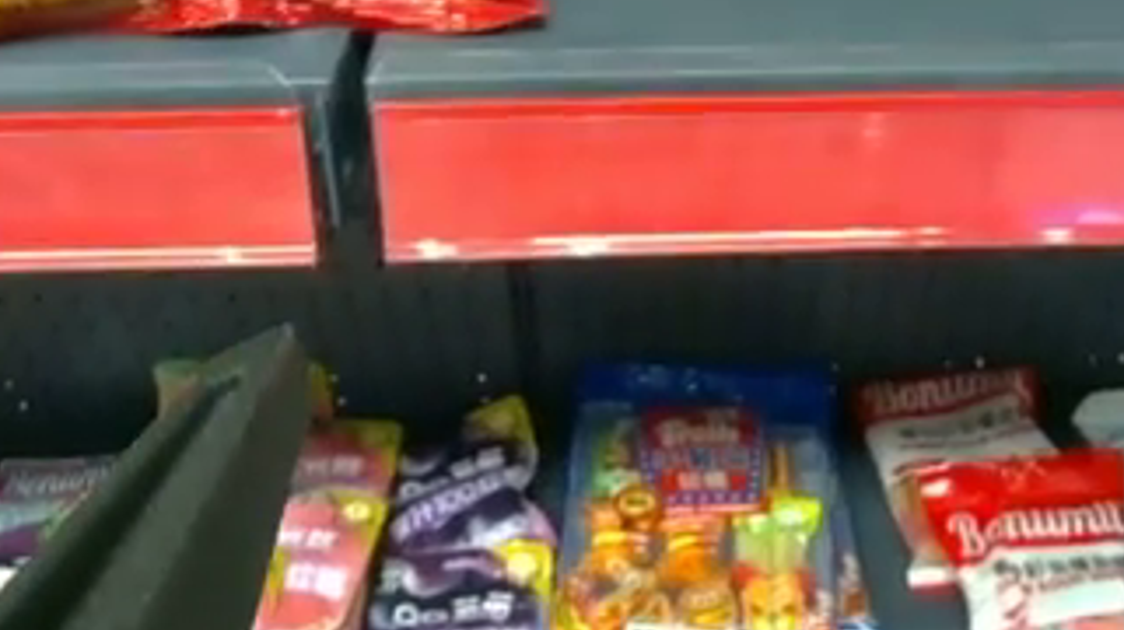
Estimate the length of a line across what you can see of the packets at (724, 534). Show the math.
Real span ≈ 15.2 cm
Opposite edges: (564, 524), (840, 542)
Span in pixels = sqrt((840 - 564)^2 + (542 - 524)^2) = 277 px
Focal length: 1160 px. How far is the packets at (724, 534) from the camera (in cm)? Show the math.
Distance = focal length * real span / span in pixels = 1160 * 15.2 / 277 = 63.7 cm
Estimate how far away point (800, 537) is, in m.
0.629
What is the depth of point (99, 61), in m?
0.292
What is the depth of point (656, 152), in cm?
28.4
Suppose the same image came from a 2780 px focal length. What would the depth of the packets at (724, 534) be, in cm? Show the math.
Distance = focal length * real span / span in pixels = 2780 * 15.2 / 277 = 152.5 cm
